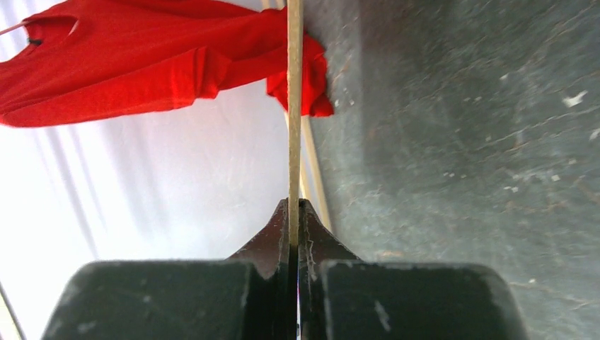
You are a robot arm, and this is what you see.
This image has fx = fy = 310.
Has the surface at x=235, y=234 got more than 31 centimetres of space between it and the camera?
yes
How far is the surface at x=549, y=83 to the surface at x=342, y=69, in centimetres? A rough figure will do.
~27 centimetres
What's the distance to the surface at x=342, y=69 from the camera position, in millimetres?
~422 millimetres
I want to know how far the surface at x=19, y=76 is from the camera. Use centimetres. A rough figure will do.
~35 centimetres
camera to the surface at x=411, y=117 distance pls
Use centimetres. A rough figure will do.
~32 centimetres
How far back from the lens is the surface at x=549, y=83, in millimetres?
~190 millimetres
